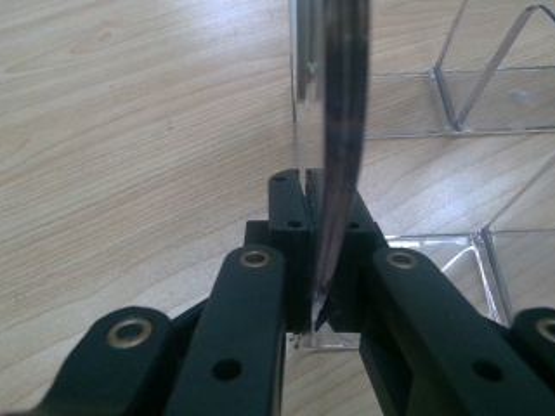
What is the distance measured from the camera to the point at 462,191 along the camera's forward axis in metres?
0.17

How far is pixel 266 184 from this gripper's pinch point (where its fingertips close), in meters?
0.08

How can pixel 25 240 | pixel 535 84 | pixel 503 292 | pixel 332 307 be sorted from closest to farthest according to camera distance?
pixel 332 307 < pixel 503 292 < pixel 25 240 < pixel 535 84

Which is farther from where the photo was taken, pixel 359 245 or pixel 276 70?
pixel 276 70

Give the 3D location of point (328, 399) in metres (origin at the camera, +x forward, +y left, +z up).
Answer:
(0.139, -0.019, -0.071)

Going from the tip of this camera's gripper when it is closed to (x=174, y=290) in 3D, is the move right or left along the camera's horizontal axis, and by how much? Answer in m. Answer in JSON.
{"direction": "left", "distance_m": 0.050}

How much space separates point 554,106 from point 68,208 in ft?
0.83

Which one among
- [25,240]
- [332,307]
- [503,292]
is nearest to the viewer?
[332,307]

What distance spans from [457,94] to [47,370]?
23.3 centimetres

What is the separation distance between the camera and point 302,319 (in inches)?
3.33

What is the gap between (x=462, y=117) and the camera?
19.4cm

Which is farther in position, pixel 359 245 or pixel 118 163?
pixel 118 163

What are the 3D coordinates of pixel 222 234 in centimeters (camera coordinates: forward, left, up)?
(17.2, 2.5, -1.2)

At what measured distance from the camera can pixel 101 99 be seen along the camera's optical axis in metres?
0.21

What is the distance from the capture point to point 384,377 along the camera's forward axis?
0.239 ft

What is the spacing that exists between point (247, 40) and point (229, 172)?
95 mm

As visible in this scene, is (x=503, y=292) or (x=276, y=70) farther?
(x=276, y=70)

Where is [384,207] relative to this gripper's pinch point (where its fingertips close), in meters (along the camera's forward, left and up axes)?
(0.066, -0.043, -0.004)

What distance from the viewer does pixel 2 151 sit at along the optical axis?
0.20 meters

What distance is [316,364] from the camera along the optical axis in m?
0.14

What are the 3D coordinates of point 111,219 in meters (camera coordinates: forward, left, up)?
(0.179, 0.078, -0.005)

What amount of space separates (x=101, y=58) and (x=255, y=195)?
13.8cm

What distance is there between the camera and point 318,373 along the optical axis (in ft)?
0.47

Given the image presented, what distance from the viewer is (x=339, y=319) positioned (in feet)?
0.28

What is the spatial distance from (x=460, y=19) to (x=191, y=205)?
0.647ft

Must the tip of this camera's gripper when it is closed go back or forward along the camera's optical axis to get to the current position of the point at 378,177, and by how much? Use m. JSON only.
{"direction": "forward", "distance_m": 0.073}

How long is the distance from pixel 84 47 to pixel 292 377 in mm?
227
